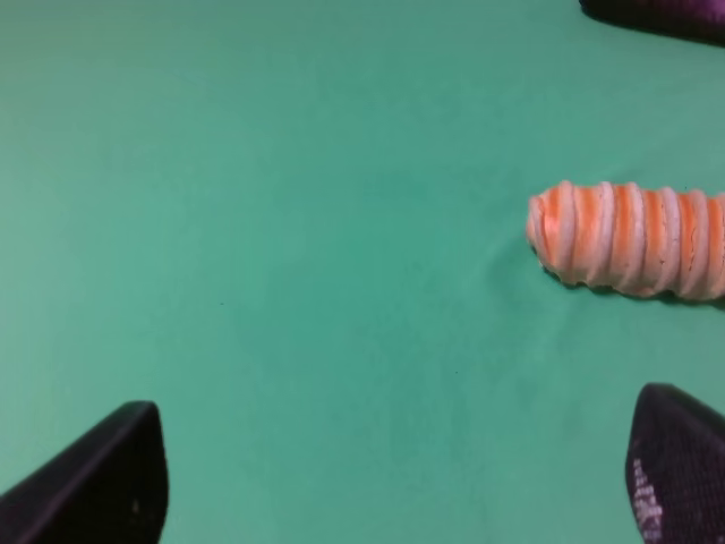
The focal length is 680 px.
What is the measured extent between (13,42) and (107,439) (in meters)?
0.372

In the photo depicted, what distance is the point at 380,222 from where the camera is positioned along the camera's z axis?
327 millimetres

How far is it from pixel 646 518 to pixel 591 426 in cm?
19.0

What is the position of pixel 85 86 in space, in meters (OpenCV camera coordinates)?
(-0.151, -0.101, 0.369)

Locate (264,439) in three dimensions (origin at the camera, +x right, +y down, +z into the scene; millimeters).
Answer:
(-43, 66, 282)

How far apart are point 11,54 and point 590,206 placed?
0.317 meters

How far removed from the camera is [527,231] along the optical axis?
11.97 inches

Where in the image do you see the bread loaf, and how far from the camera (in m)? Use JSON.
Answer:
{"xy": [630, 240], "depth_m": 0.284}

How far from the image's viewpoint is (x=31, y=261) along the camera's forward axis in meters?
0.321

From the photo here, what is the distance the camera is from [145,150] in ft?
1.147

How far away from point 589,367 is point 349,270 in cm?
11.3

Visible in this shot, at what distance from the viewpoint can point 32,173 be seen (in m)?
0.344

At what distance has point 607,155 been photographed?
0.340 m

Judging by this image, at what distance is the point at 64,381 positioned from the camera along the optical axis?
0.295 m

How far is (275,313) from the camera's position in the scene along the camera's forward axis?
307 mm
